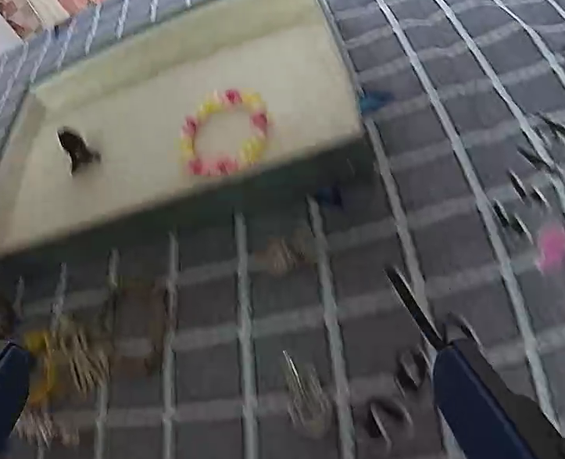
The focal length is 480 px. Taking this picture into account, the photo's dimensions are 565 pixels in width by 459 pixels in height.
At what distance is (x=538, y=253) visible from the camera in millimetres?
203

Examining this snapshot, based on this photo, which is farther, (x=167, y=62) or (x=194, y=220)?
(x=167, y=62)

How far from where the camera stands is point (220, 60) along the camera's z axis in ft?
1.19

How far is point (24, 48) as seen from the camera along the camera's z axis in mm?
563

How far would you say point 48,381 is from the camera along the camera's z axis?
9.87 inches

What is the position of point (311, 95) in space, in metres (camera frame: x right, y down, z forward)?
(0.020, -0.088, 0.308)

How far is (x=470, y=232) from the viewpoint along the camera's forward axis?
221 millimetres

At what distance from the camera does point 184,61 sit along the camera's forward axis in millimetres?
378

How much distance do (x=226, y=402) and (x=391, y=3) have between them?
0.30m

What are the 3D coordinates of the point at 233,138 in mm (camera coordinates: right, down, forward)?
(-32, -59, 308)

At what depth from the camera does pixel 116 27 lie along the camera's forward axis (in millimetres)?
480

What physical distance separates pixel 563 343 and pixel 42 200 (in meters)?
0.36

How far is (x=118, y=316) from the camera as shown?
10.37 inches

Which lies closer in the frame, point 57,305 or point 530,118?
point 530,118

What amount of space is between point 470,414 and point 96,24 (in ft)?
1.85

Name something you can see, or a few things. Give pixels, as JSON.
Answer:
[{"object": "beaded bracelet", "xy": [227, 142]}]

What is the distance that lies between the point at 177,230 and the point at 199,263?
0.03 m

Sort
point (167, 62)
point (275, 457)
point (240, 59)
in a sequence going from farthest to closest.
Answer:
1. point (167, 62)
2. point (240, 59)
3. point (275, 457)
